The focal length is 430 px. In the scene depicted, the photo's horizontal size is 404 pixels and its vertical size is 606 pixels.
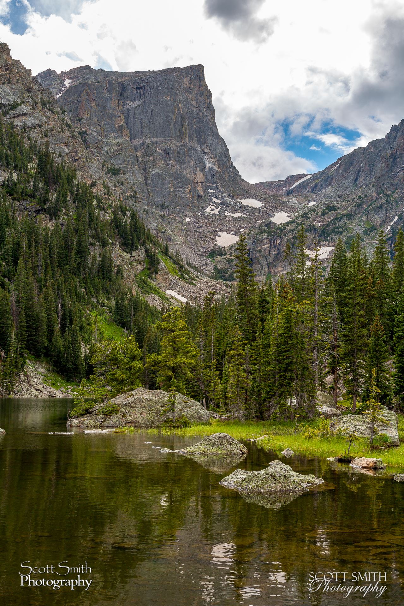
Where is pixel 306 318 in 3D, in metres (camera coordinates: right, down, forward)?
(12.34, 1.81, 50.84)

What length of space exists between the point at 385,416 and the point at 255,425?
18817 millimetres

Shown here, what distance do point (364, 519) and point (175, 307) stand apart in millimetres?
49854

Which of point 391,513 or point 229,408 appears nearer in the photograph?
point 391,513

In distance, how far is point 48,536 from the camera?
13.1m

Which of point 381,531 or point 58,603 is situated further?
point 381,531

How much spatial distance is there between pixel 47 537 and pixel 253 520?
7176 millimetres

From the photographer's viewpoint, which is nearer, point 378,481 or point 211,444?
point 378,481

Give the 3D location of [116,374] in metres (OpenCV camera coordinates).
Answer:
(-13.78, 11.59, 69.38)

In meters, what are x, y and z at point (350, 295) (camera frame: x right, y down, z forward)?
(22.88, -1.19, 66.06)

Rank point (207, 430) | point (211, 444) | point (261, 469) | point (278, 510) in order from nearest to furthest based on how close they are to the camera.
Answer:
point (278, 510), point (261, 469), point (211, 444), point (207, 430)

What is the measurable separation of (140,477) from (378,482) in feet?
41.9

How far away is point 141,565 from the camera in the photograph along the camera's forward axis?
1131 cm

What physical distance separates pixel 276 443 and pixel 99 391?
3498 centimetres

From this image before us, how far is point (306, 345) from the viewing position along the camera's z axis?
50.0 metres

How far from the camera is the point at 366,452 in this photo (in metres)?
32.0

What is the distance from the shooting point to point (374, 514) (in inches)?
653

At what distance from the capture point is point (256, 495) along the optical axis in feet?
66.8

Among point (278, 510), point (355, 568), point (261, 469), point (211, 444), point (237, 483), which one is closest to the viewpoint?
point (355, 568)

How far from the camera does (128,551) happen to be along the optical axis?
40.3ft

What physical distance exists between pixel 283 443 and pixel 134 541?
27238 millimetres

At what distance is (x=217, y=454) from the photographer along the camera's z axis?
32.4 metres

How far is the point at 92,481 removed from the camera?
2170 centimetres
